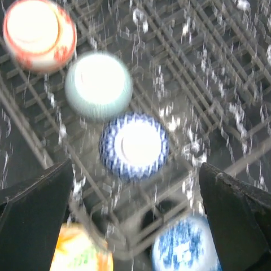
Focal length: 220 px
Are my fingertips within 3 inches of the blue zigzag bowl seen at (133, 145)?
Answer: no
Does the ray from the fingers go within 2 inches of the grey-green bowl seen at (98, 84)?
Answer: no
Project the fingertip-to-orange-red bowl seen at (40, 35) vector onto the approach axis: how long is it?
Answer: 8.6 inches
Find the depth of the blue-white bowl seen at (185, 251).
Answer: 14.3 inches
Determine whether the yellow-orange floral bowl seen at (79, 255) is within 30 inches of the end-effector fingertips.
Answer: yes
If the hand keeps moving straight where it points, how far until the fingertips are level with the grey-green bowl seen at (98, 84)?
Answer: 7.0 inches
